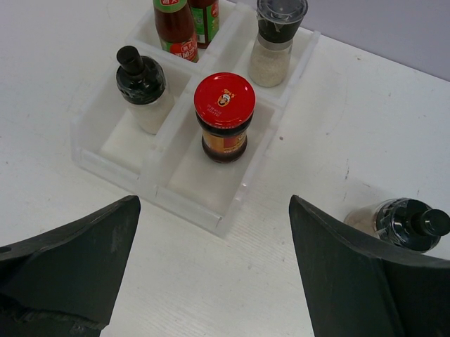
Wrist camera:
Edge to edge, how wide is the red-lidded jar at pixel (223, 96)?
~2 inches
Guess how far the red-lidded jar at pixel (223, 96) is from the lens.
~12 inches
